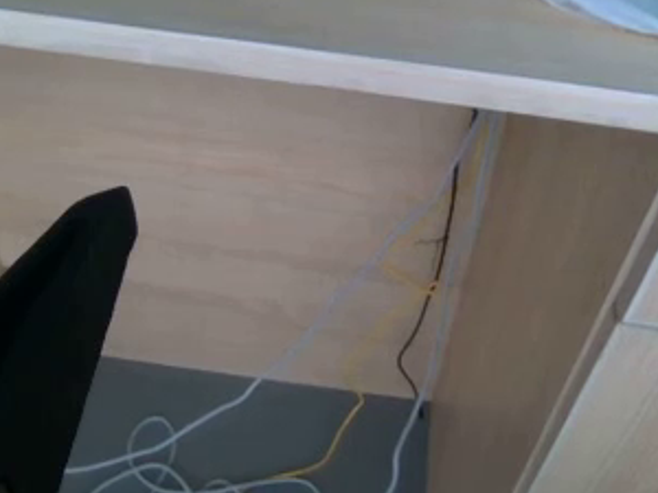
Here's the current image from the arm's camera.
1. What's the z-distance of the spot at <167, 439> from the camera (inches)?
I'd say 46.9 in.
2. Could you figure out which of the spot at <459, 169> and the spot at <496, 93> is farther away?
Farther: the spot at <459, 169>
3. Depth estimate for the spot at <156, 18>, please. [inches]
About 12.4 in.
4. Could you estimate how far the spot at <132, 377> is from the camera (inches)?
49.7 in, roughly.
